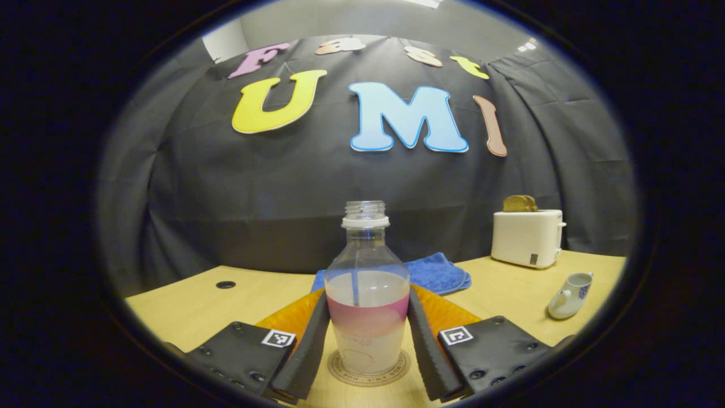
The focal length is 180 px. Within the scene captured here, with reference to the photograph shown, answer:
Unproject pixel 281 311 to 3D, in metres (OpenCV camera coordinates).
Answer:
(-0.054, 0.078, 0.091)

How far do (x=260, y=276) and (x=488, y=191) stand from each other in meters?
0.77

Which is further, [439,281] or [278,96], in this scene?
[278,96]

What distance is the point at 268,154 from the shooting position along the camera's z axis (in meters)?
0.44

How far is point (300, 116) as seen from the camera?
1.493 ft

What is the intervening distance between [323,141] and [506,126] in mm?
770

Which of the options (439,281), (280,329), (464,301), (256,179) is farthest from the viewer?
(256,179)

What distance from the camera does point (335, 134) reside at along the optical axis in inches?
18.09

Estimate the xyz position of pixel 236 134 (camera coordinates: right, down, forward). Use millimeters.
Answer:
(-415, -269, 435)

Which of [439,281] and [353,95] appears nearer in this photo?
[439,281]

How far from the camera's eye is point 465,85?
522 millimetres

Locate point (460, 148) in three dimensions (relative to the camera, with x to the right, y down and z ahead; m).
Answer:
(0.304, -0.209, 0.487)

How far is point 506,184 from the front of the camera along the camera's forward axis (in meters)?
0.51

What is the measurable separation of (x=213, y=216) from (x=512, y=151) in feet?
3.71

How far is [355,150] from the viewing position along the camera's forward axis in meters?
0.46

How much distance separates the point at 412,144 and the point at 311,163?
0.28m

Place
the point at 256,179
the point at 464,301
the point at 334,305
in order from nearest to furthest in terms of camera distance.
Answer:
the point at 334,305
the point at 464,301
the point at 256,179

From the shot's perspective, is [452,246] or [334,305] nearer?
[334,305]

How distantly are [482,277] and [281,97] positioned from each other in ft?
2.79

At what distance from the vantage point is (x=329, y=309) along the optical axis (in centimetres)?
11.2

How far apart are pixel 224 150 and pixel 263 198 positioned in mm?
255

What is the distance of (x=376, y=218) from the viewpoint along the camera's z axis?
0.12m

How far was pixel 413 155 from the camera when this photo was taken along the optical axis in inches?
18.61
